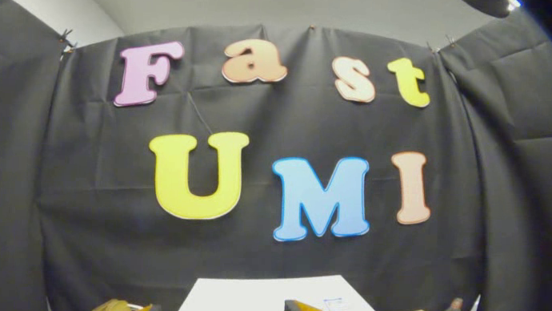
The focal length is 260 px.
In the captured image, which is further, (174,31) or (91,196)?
(174,31)

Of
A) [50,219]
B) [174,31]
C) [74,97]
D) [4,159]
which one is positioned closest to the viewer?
[4,159]

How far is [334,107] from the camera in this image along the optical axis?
3.216ft

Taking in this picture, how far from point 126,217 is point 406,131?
45.46 inches

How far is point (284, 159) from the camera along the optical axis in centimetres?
89.4

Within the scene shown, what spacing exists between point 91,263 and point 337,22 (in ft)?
9.206

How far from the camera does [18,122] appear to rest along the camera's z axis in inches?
23.52

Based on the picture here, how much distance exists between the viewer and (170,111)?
89.6 cm

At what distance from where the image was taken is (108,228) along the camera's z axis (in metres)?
0.710

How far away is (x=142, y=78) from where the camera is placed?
93.0 cm

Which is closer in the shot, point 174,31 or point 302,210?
point 302,210

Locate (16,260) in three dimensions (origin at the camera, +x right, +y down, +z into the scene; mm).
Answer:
(-891, 388, 463)

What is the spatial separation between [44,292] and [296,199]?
1.088 meters

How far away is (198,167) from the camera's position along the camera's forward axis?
846mm

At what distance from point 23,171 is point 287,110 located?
3.465ft

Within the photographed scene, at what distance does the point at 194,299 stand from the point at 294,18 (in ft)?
8.645

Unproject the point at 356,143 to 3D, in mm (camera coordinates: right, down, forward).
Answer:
(309, -60, 949)

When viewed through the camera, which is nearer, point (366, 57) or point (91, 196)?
point (91, 196)

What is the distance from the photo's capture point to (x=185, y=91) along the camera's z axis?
0.931m

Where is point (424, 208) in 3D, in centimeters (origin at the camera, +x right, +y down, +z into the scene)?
(62.4, 21.2, 90.8)

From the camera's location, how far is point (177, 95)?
3.022ft

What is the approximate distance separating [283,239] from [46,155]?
1.015 meters

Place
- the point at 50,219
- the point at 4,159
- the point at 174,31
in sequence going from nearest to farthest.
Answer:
the point at 4,159 → the point at 50,219 → the point at 174,31
